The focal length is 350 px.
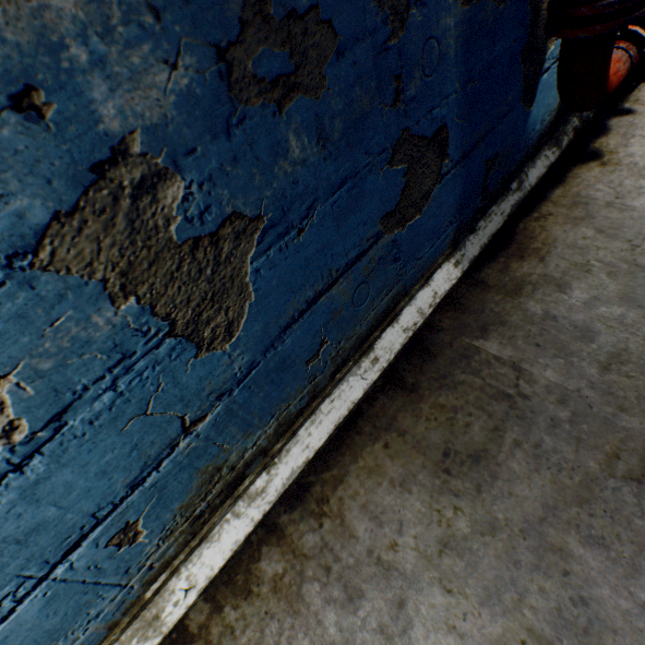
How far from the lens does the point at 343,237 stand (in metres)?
1.24

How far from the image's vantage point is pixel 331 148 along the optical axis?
1031mm

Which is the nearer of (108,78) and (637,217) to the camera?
(108,78)

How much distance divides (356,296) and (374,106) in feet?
2.23

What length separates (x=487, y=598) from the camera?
3.71ft

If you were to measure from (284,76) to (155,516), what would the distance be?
1.34 m

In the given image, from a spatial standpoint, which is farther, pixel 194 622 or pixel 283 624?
pixel 194 622

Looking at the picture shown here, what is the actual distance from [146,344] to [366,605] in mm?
1129

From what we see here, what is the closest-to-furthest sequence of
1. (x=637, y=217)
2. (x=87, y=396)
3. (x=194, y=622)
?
(x=87, y=396), (x=194, y=622), (x=637, y=217)

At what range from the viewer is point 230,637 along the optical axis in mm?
1267

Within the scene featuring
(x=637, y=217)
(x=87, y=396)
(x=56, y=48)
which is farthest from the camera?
(x=637, y=217)

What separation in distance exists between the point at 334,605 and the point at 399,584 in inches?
9.4

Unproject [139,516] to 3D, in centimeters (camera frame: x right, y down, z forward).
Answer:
(-56, 59, 110)

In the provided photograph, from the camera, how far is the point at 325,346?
4.72 ft

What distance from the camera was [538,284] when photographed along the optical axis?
5.86ft

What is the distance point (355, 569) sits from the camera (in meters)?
1.28

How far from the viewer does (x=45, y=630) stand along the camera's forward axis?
1.03 meters

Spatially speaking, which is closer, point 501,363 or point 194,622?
point 194,622

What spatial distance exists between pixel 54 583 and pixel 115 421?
0.50m

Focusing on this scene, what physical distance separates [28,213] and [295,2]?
2.37ft

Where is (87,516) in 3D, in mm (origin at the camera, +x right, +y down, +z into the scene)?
(-631, 521, 968)

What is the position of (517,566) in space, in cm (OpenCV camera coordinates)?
(64, 80, 115)

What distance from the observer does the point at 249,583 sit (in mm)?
1352
